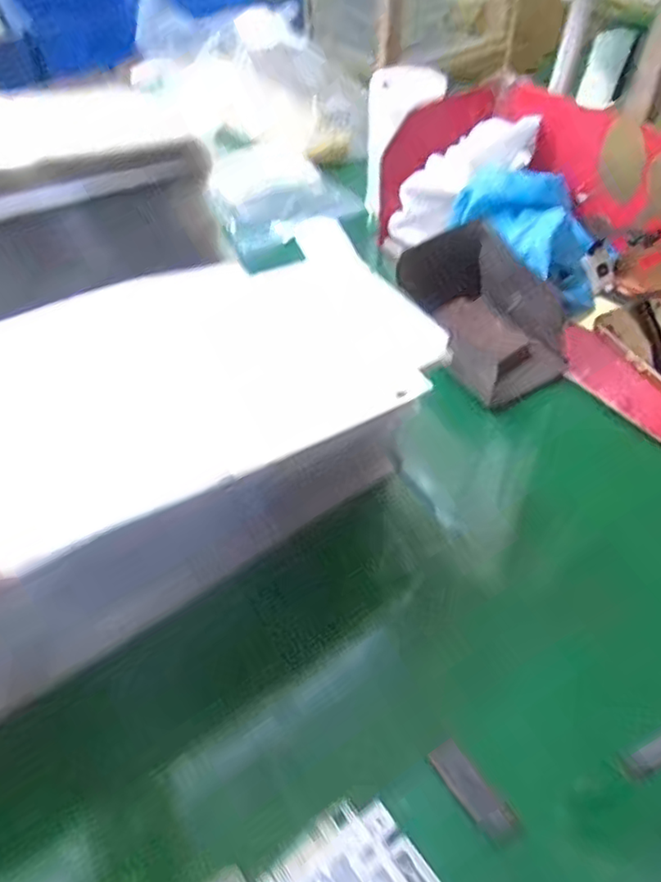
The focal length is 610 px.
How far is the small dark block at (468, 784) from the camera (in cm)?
33.1
